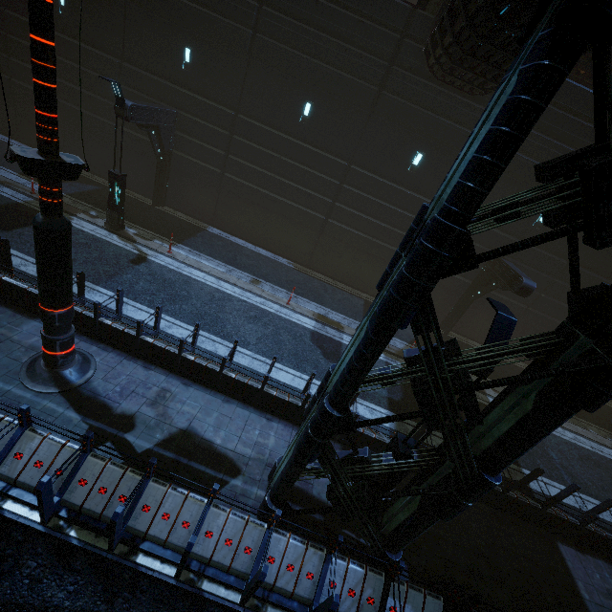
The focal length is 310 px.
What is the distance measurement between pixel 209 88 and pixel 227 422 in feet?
50.0

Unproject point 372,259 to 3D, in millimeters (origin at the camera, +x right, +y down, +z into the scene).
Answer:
(3713, -2591, 17094)

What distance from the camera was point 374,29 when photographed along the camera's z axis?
12.5 metres

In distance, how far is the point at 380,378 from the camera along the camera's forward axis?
16.9 feet

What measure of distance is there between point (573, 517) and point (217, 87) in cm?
2112

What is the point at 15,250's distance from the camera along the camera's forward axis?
10234 millimetres

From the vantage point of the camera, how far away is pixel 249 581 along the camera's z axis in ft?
17.1

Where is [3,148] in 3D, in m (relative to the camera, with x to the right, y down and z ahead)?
(-15.82, -8.23, 16.00)

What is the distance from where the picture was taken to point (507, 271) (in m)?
14.0

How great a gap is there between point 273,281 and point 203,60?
10677 millimetres

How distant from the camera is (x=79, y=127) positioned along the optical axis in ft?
54.4

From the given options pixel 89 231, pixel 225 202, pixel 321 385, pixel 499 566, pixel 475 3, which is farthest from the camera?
pixel 225 202

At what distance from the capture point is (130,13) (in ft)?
45.4

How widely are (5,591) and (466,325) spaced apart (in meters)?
19.6

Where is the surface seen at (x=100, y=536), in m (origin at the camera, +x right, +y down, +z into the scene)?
(-3.53, 3.97, 5.27)

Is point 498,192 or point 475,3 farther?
point 498,192

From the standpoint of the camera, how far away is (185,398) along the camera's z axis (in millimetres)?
8070

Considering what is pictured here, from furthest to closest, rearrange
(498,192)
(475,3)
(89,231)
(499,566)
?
(498,192) > (89,231) > (499,566) > (475,3)

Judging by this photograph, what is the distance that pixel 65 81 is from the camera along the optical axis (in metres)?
15.5

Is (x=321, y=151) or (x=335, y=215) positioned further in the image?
(x=335, y=215)

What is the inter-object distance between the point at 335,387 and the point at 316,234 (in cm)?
1346

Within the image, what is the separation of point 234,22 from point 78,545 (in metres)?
18.3

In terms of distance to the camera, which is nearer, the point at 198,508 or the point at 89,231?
the point at 198,508
